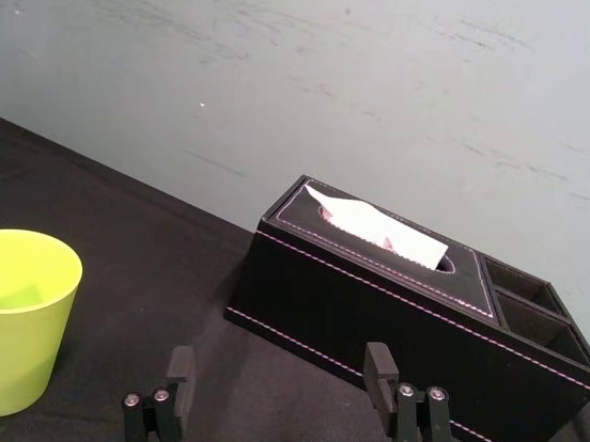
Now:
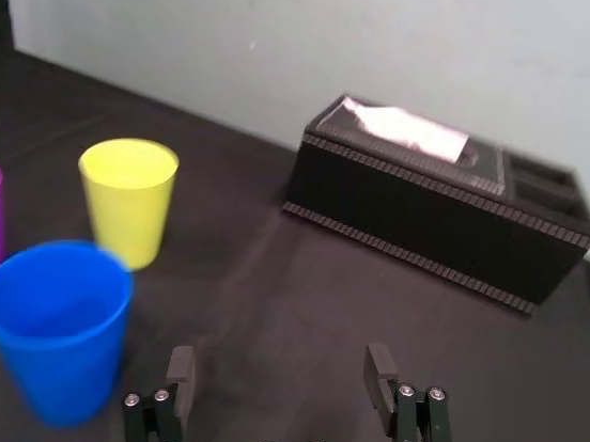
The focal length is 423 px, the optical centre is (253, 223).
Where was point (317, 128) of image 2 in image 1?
[276, 219]
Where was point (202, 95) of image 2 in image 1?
[142, 152]
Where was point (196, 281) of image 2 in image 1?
[99, 429]
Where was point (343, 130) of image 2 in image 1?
[306, 223]
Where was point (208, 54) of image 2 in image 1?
[153, 110]
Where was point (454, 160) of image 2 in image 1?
[433, 269]
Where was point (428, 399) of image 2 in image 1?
on the gripper
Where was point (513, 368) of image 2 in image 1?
out of view
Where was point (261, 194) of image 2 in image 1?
[200, 288]
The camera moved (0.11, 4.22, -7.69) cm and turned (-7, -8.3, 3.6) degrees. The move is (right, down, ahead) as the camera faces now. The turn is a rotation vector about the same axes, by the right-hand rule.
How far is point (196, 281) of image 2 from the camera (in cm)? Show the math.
In image 1: (99, 429)
Lens distortion: small
With the camera's turn undone = (99, 429) rotated by (7, 8.3, -3.6) degrees = (181, 369)
Shift in y = 369 - 281 = 88 px
Pixels from centre = 369 - 223 = 146 px
Depth = (focal length * move down - pixels from centre * move ahead) / shift = (423 * 4.22 - 146 * (-7.69)) / 88 = (1785.06 - (-1122.74)) / 88 = 2907.8 / 88 = 33.0 cm
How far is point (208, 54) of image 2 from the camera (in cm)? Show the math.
In image 1: (153, 110)
Lens distortion: small
With the camera's turn undone = (153, 110) rotated by (7, 8.3, -3.6) degrees = (205, 61)
Shift in y = 61 - 54 = 7 px, too small to triangulate
Estimated depth ~ 81.6 cm
